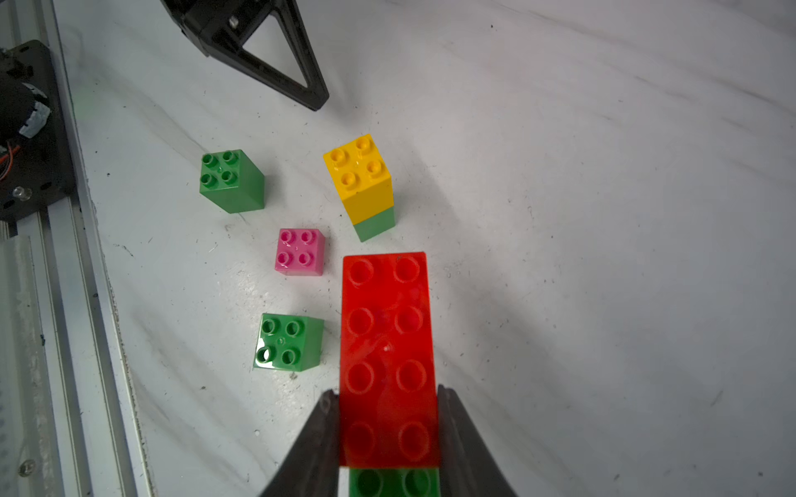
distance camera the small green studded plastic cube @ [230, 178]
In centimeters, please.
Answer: Looks like 20.7 cm.
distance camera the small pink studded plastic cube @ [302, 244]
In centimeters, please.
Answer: Looks like 21.3 cm.
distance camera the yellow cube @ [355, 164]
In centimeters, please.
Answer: Looks like 16.7 cm.
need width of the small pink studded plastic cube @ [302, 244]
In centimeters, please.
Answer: Just about 3.5 cm.
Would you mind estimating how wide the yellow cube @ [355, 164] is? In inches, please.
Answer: Somewhere near 1.2 in.
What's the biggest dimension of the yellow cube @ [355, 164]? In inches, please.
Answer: It's 1.8 in long.
